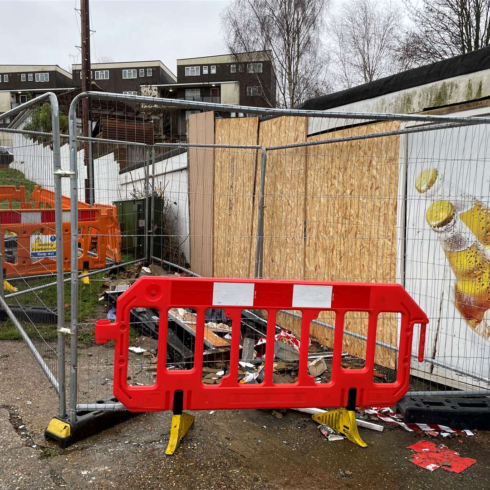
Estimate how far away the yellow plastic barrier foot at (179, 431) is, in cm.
322.3
